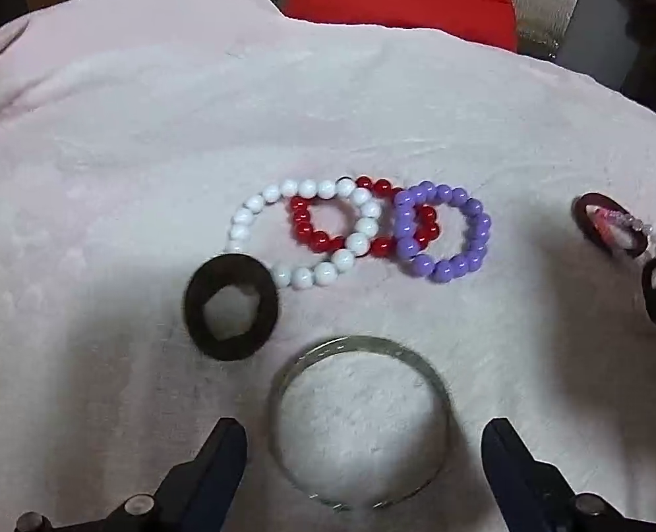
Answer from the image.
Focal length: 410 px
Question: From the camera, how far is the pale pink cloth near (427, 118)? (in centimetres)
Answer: Estimated at 27.6 centimetres.

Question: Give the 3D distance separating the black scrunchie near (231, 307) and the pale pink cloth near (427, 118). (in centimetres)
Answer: About 20.2 centimetres, straight-line.

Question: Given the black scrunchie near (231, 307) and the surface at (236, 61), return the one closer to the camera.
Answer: Pretty sure it's the black scrunchie near (231, 307).

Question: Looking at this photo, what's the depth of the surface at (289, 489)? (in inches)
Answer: Somewhere near 4.5 inches.

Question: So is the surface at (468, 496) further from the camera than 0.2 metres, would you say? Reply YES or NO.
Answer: NO

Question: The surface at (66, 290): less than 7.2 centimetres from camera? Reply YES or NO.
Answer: NO

